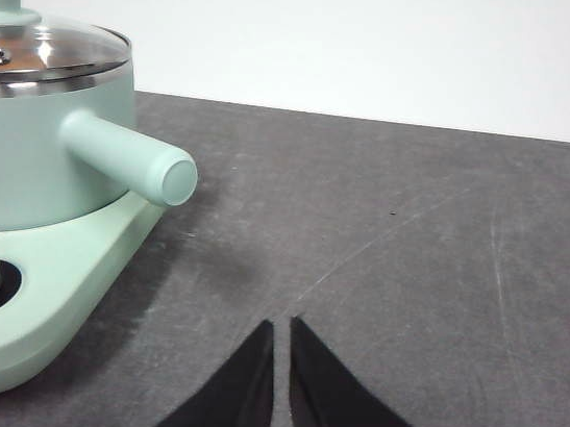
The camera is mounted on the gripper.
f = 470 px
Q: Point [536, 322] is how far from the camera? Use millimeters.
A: 335 millimeters
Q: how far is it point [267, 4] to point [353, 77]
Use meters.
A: 0.157 meters
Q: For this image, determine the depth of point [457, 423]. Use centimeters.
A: 25.5 centimeters
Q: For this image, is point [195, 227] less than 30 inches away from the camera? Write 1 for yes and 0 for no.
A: 1
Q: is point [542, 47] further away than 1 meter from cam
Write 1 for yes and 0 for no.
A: 0
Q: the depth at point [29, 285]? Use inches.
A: 9.4 inches
